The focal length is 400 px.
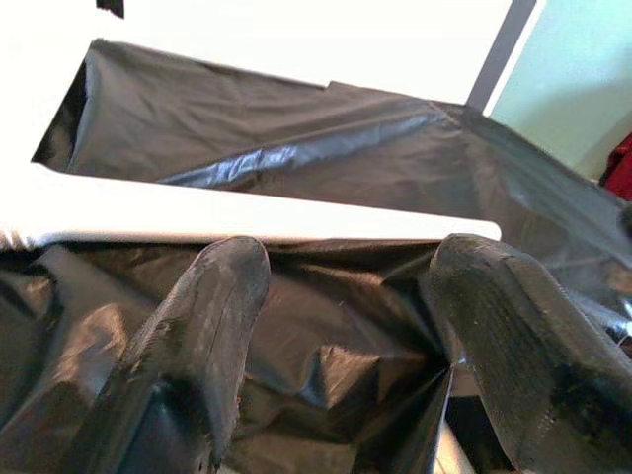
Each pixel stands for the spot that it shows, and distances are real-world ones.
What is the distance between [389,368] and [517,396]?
0.187m

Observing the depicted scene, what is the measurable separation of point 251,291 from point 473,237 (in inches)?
2.00

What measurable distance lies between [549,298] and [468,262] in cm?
1.9

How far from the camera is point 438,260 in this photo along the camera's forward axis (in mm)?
99

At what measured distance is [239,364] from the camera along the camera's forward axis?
77mm

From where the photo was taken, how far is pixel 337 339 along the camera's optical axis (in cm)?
23.5

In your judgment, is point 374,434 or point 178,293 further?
point 374,434

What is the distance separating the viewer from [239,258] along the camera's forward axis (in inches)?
3.31

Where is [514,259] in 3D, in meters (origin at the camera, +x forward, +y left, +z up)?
(0.075, -0.036, -0.004)

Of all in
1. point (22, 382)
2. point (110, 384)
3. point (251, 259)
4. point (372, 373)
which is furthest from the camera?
point (372, 373)

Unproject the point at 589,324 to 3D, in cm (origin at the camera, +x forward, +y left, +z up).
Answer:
(6.2, -4.1, -1.4)

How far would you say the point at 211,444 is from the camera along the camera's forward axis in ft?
0.213

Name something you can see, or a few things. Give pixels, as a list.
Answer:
- crumpled black plastic sheet [297, 138]

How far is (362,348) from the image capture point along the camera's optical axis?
24.1 centimetres

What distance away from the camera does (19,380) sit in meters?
0.155

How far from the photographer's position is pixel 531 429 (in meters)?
0.065

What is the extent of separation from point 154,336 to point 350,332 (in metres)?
0.190

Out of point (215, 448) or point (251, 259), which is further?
point (251, 259)
